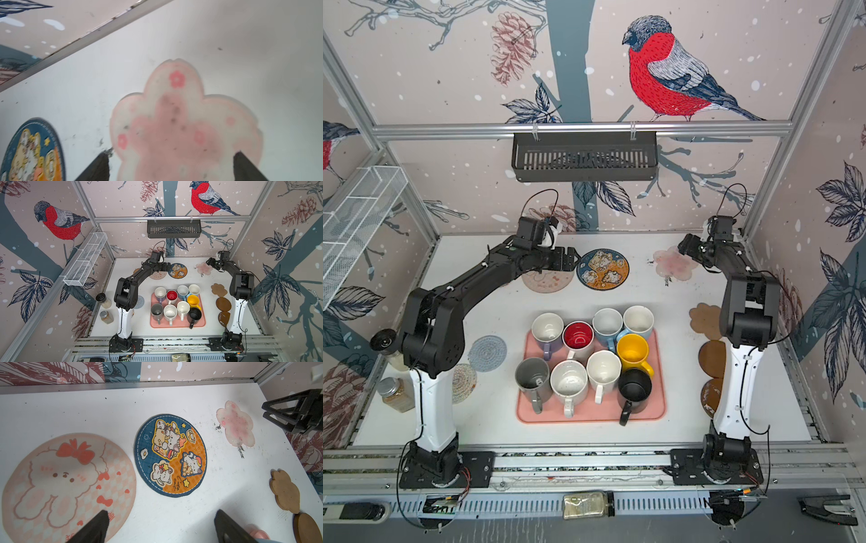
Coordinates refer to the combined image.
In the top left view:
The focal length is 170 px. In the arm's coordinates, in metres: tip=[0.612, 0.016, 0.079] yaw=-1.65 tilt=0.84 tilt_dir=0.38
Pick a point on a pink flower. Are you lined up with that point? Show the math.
Pink flower: pixel (171, 153)
Spot straight below the gripper: (201, 145)
Offset right in the picture ≈ -0.030 m
Offset up in the picture ≈ -0.010 m
Picture right, in the arm's axes = (cos(yaw), sin(yaw)) = (cos(-1.65), sin(-1.65)) = (-0.079, -0.997)
Picture up, in the arm's axes = (-sin(yaw), cos(yaw)) = (0.997, -0.079)
Move = offset right × picture right + offset up × picture up = -0.030 × (-0.079, -0.997) + (-0.010) × (0.997, -0.079) = (-0.008, 0.031) m
Target = tip + move = (0.612, 0.016) + (-0.008, 0.031) = (0.604, 0.047) m
Length of the move = √((-0.008)² + 0.031²) = 0.032 m
Lined up (within 0.02 m)? 0.032 ≥ 0.02, so no
